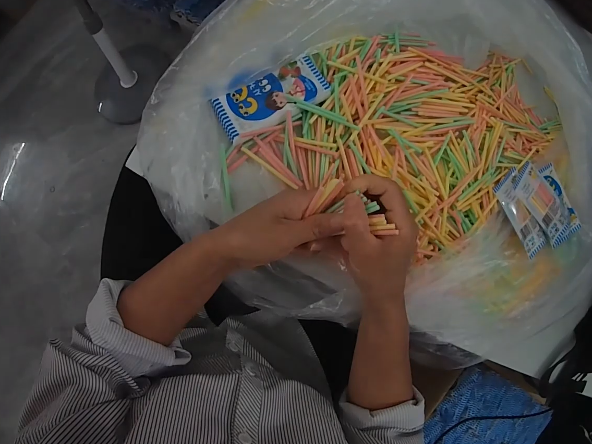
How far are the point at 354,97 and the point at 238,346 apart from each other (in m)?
0.30

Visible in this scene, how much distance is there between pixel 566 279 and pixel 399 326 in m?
0.28

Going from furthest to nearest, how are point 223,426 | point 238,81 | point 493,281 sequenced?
point 493,281
point 238,81
point 223,426

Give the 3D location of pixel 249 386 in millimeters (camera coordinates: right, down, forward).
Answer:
(-49, 155, 275)

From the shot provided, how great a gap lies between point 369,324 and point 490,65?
14.36 inches

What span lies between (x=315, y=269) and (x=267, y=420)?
15.2 centimetres

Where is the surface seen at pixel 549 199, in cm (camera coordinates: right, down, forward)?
(32.1, -2.9, 31.3)

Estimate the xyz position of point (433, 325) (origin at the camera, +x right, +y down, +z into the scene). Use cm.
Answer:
(14.6, 11.4, 31.1)

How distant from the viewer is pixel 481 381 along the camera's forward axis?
441 mm

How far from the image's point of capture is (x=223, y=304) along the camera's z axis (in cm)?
45.4

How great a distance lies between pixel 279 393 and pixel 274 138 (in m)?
0.25

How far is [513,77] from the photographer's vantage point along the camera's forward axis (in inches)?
13.53

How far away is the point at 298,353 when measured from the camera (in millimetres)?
417

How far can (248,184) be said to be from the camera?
0.956ft

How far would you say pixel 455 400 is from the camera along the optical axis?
0.43 meters

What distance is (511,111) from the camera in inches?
12.92

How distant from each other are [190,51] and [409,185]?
23.5cm

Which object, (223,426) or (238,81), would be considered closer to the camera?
(223,426)

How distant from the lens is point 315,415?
277 mm

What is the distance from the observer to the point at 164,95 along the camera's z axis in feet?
0.68

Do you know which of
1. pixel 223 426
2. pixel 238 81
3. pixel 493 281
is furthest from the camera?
pixel 493 281
